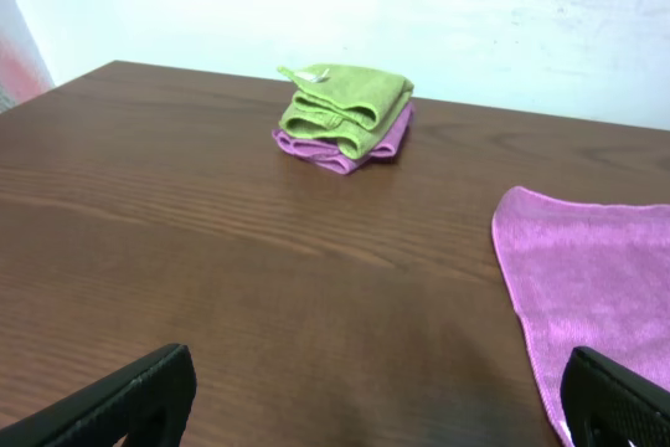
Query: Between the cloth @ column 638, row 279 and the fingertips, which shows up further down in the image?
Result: the fingertips
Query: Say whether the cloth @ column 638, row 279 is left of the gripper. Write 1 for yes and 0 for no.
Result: 0
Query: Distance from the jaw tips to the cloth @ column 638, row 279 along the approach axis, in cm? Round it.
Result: 21 cm
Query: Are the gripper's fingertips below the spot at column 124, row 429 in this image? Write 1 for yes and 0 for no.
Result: 0
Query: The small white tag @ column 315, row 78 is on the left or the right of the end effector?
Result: left
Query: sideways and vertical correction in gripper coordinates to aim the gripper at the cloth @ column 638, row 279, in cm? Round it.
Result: 22 cm right, then 12 cm down
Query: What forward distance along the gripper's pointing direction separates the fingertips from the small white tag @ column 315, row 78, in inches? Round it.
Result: 16 in
